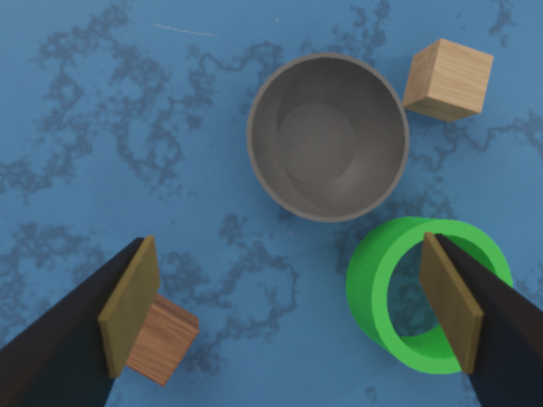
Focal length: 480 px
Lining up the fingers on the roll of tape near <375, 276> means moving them 5 cm right and 8 cm down.
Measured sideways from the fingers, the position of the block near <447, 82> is 10 cm right.
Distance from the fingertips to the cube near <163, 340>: 16 cm.
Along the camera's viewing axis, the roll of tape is 28 cm out.
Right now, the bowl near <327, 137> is 19 cm from the gripper tips.
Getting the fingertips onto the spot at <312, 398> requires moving 2 cm right, 18 cm down and 12 cm forward.
